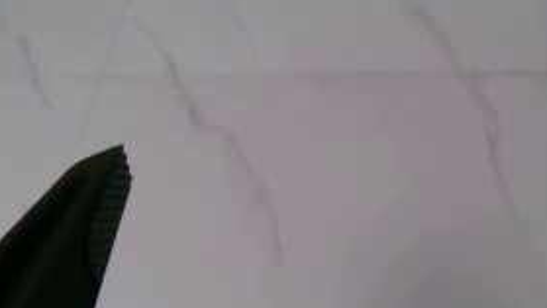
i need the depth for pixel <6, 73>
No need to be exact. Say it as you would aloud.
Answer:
one thousand two hundred eighty-seven millimetres
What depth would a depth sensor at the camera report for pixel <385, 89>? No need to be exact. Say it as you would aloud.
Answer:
nine hundred twenty-four millimetres
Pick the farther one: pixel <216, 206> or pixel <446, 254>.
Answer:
pixel <216, 206>
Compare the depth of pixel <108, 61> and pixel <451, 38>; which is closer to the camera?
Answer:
pixel <451, 38>
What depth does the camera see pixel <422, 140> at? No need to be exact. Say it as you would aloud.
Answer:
eight hundred sixty-five millimetres
